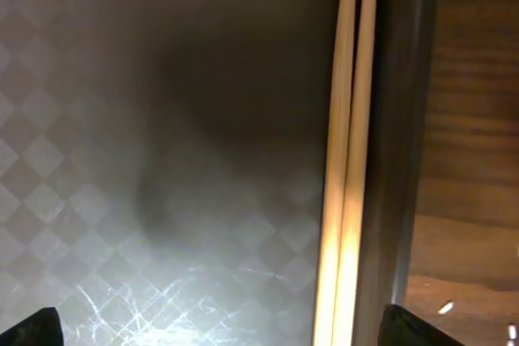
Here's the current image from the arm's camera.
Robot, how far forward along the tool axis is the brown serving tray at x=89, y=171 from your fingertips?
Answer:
Still 6.3 cm.
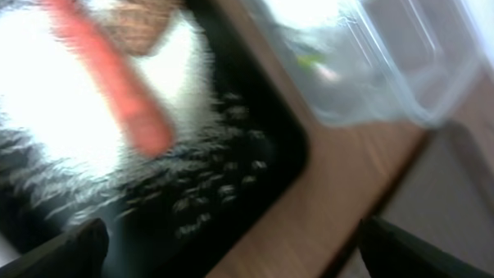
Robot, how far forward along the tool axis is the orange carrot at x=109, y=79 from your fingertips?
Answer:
Still 9.4 cm.
